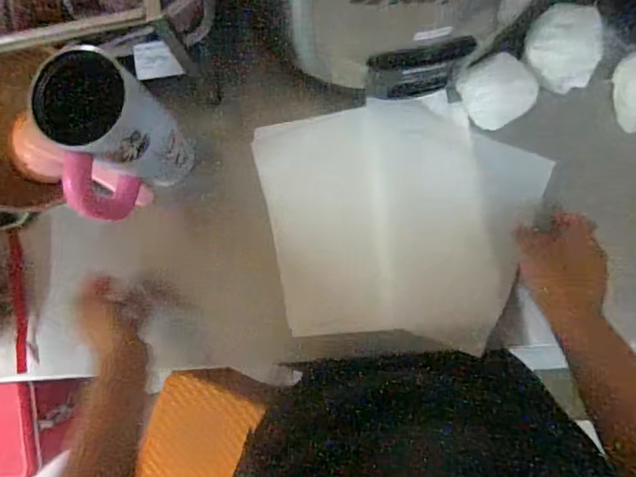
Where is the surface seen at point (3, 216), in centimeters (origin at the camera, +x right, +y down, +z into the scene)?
(-41.9, -3.0, 62.6)

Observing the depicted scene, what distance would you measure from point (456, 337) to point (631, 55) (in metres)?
0.388

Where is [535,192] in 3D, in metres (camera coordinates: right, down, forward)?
(0.262, -0.058, 0.648)

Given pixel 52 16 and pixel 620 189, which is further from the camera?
pixel 620 189

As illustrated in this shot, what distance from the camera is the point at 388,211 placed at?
0.658 metres

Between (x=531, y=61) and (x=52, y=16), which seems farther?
(x=531, y=61)

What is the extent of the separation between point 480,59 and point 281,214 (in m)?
0.310

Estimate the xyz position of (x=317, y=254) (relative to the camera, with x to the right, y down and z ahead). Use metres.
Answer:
(-0.004, 0.020, 0.655)

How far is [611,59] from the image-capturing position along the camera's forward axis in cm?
64.1

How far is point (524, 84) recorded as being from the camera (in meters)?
0.637

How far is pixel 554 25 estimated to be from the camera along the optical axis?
0.615 metres

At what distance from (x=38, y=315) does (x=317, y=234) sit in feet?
1.336

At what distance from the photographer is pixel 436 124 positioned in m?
0.653

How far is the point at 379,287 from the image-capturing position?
0.653m

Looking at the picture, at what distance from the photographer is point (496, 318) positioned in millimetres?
633

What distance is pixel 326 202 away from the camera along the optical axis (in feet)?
2.155

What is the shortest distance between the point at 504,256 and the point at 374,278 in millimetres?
158

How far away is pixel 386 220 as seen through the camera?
2.157ft

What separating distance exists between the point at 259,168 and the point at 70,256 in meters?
0.302

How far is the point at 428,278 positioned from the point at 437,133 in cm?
18.4
